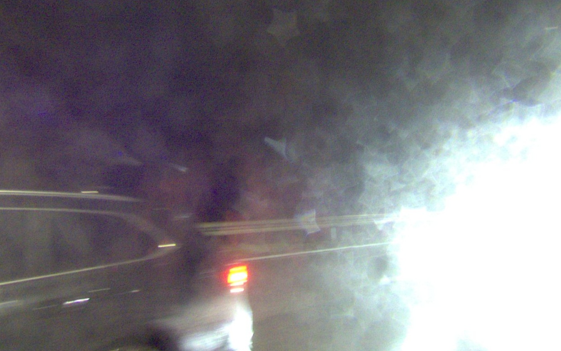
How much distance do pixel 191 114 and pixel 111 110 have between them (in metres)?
8.56

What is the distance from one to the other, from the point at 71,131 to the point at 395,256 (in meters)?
8.98

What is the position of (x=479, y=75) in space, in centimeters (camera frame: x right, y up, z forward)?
(1267, 614, 2979)

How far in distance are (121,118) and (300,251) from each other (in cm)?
685

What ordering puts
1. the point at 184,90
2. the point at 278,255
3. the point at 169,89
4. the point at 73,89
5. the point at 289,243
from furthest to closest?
1. the point at 169,89
2. the point at 184,90
3. the point at 73,89
4. the point at 289,243
5. the point at 278,255

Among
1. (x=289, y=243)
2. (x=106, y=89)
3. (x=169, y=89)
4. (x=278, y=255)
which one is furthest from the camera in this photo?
(x=169, y=89)

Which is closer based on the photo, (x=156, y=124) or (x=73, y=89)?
(x=73, y=89)

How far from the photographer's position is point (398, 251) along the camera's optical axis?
36.8ft

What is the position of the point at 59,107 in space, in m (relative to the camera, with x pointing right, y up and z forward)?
(-6.96, 2.06, 13.86)

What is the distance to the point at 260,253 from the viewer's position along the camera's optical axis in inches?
406

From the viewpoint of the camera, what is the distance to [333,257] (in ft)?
32.8

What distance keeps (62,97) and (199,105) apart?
9.96m

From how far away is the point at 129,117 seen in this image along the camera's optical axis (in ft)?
45.1

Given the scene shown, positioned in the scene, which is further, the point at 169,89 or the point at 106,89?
the point at 169,89

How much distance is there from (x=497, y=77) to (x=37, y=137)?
2700 centimetres

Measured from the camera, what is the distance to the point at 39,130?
1239cm

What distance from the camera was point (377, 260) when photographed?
9675mm

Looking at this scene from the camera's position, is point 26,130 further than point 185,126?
No

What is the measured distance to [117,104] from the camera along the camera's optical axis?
12.5 metres

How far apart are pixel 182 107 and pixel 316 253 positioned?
10.4 m

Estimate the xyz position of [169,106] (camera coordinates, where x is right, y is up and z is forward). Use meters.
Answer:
(-5.09, 3.03, 20.38)

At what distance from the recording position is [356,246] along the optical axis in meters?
12.5

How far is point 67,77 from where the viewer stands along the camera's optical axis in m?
13.6
